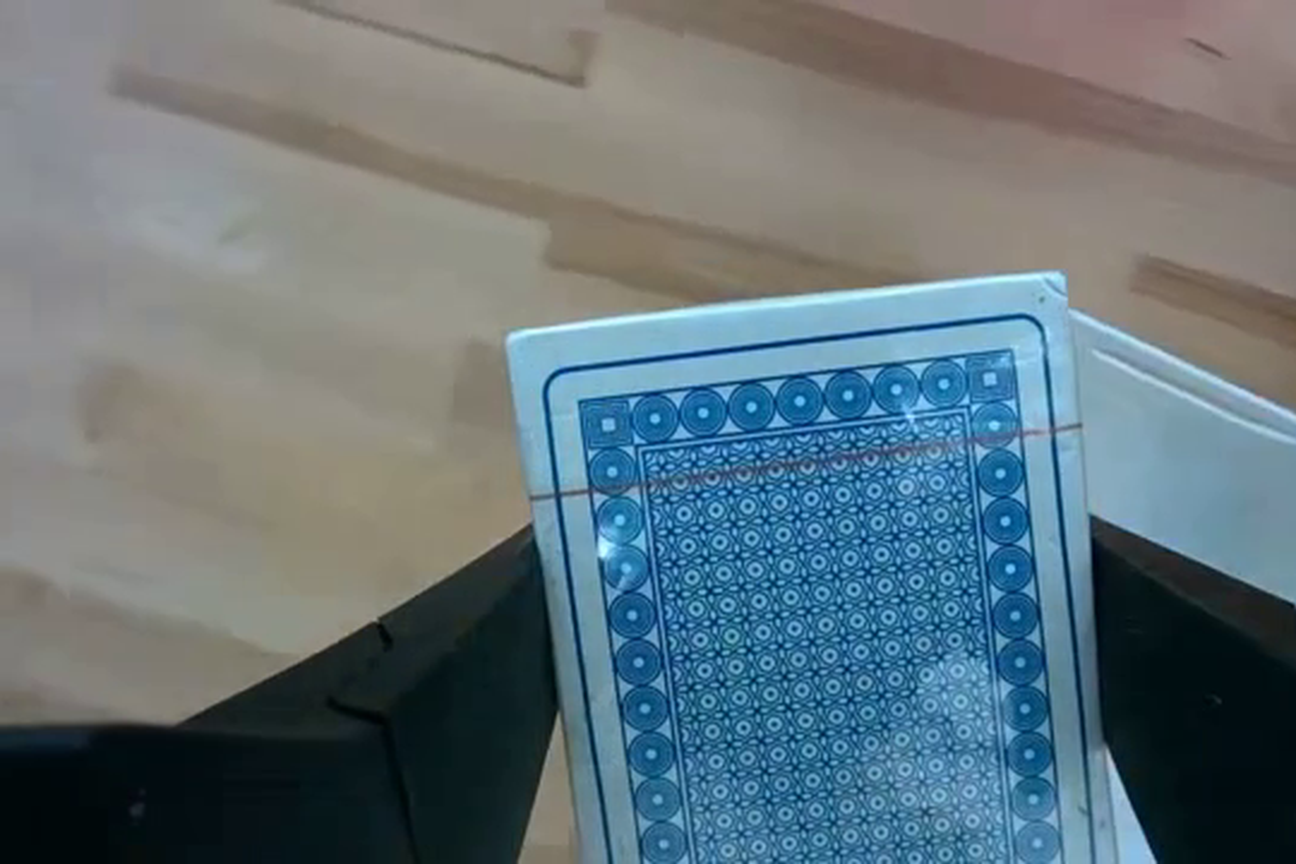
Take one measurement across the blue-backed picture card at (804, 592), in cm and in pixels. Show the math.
Real size ≈ 6.3 cm
Edges: (552, 617), (1087, 566)
Apparent size = √((1087 − 552)² + (617 − 566)²) = 537 px
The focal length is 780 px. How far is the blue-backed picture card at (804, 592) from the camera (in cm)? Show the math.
Depth = focal length × real size ÷ apparent size = 780 × 6.3 ÷ 537 = 9.2 cm
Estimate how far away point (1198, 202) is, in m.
0.239
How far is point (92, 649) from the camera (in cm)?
29.3
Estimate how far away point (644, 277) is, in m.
0.256
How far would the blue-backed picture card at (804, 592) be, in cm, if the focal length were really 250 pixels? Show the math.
Depth = focal length × real size ÷ apparent size = 250 × 6.3 ÷ 537 = 2.9 cm
